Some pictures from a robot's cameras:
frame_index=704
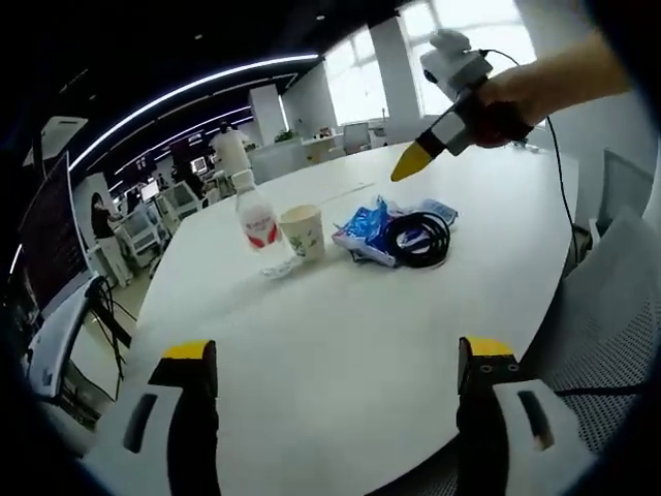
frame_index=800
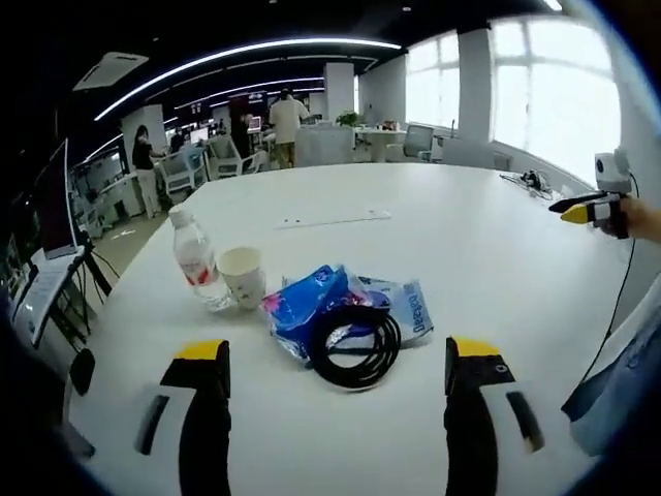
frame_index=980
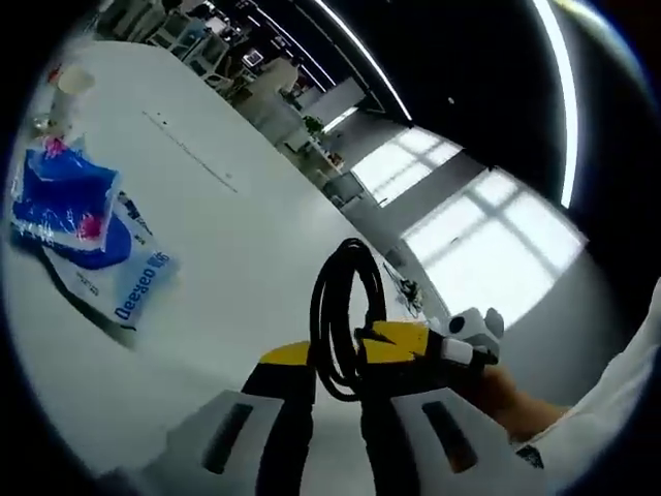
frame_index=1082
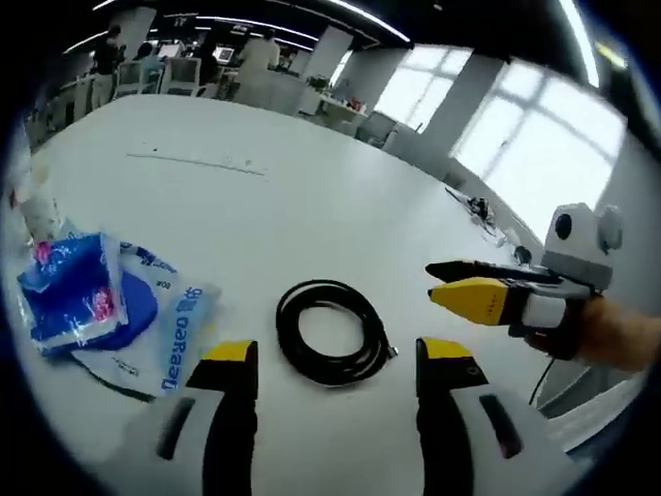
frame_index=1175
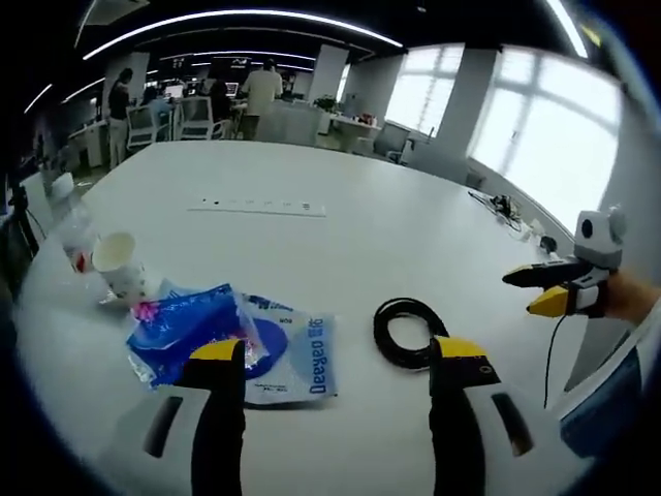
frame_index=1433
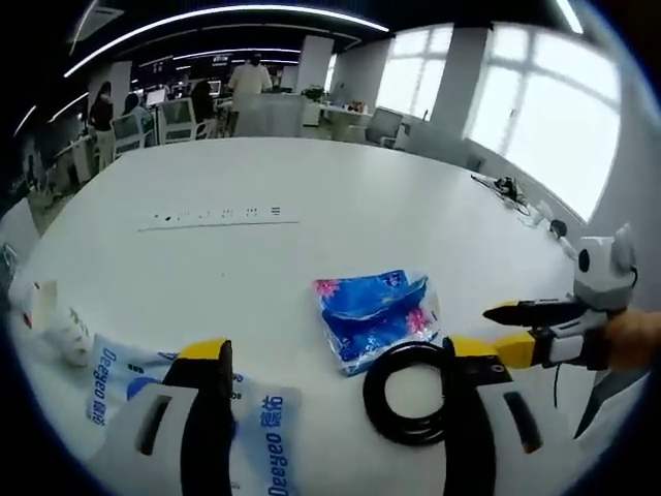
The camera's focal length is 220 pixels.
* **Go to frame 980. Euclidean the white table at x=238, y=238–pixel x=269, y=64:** 264.5cm
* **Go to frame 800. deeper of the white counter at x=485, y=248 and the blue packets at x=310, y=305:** The white counter
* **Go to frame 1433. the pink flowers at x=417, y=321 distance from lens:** 23.5cm
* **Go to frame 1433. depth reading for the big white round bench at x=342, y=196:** 44.7cm
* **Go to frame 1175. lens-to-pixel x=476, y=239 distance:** 59.6cm
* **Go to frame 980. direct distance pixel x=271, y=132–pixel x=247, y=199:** 119.8cm
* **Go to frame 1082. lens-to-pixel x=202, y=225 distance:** 22.3cm
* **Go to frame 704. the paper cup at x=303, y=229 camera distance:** 33.3cm
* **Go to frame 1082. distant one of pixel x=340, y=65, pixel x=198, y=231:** Pixel x=340, y=65
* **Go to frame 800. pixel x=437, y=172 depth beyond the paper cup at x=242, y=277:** 69.9cm
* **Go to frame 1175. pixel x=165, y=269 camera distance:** 24.4cm
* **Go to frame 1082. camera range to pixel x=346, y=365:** 17.5cm
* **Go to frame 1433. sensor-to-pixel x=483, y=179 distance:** 104.1cm
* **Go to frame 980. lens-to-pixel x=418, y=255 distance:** 249.5cm
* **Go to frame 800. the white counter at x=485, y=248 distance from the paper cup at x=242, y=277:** 50.5cm
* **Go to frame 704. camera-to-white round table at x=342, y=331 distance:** 23.8cm
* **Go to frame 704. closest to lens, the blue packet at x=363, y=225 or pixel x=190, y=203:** The blue packet at x=363, y=225
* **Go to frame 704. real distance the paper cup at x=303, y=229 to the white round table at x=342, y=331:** 16.6cm
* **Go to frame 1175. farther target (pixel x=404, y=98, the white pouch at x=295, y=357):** Pixel x=404, y=98
